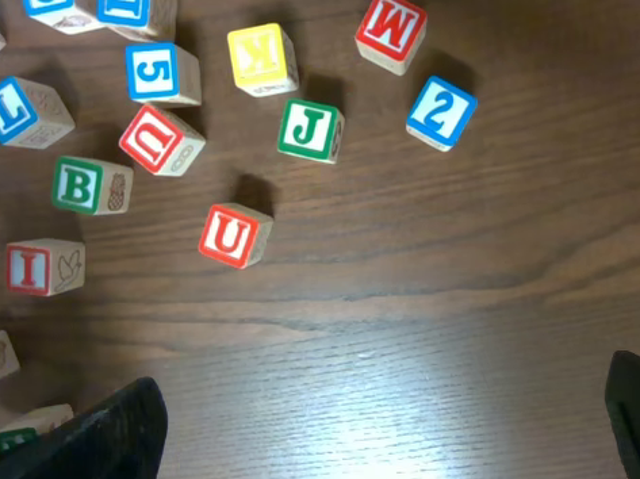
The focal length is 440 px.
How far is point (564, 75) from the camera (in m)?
0.26
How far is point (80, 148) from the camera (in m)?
0.29
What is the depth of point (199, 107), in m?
0.28
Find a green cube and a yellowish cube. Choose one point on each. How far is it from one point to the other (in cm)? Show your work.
Green cube: pixel (313, 121), depth ≈ 24.4 cm
Yellowish cube: pixel (261, 46), depth ≈ 24.1 cm
Offset across the image ≈ 5.0 cm
Depth offset = 24.4 − 24.1 = 0.3 cm
Total distance = √(offset across the image² + depth offset²) = √(5.0² + 0.3²) = 5.0 cm
